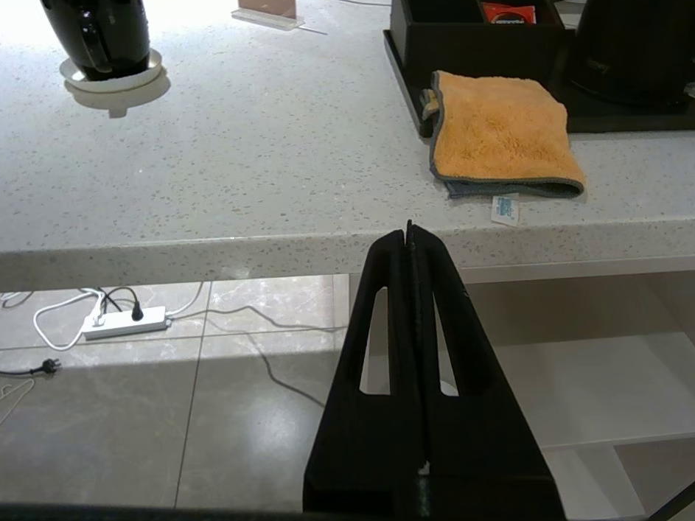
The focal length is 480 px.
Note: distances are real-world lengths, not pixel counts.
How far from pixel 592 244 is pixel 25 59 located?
0.608 m

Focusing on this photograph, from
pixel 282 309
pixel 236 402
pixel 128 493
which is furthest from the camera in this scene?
pixel 282 309

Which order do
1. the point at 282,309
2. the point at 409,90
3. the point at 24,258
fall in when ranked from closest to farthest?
1. the point at 24,258
2. the point at 409,90
3. the point at 282,309

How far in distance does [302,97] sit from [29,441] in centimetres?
117.8

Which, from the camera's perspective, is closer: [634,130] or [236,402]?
[634,130]

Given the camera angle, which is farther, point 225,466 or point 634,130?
point 225,466

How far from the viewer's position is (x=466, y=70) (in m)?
0.465

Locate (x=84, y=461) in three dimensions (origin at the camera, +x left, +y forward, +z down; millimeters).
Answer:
(625, 1126, 479)

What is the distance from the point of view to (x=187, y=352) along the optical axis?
4.329 ft

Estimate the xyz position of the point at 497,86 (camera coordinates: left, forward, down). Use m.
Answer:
(-0.133, 0.409, -0.155)

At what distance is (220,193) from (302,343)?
1026mm

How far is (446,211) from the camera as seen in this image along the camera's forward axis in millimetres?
333

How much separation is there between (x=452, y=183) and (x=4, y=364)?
1.434 metres

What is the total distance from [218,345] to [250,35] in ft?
3.108

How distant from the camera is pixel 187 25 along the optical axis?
1.992ft

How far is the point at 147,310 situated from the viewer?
141.0cm

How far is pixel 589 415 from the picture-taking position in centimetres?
63.9

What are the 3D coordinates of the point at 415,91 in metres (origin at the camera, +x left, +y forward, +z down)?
(-0.065, 0.444, -0.161)

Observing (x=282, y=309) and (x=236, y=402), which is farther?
(x=282, y=309)

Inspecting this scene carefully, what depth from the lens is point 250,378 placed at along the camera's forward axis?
4.157ft

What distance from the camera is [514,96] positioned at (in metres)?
0.396

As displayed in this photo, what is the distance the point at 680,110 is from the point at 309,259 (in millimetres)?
375

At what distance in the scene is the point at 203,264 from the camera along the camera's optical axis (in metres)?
0.319
